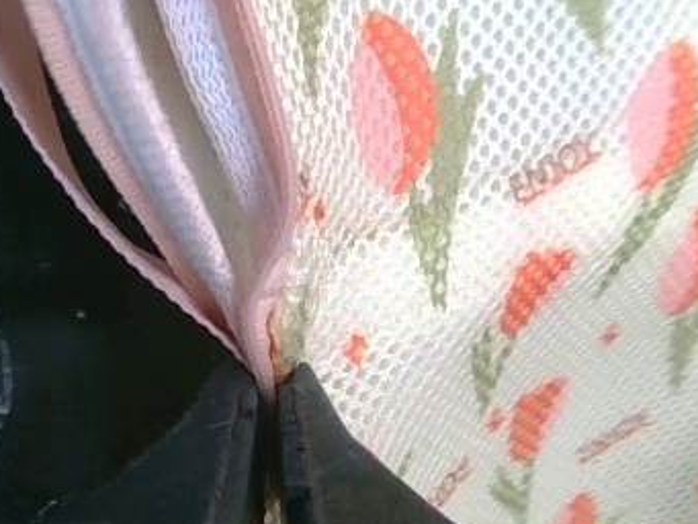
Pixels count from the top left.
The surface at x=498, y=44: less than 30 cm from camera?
Yes.
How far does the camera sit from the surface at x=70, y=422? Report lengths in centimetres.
18.8 cm.
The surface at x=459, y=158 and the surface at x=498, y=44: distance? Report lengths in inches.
0.9 in.
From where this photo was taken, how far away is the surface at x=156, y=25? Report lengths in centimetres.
12.2 cm.
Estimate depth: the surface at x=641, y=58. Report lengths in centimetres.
19.5 cm.
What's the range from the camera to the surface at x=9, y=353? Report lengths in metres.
0.176 m.
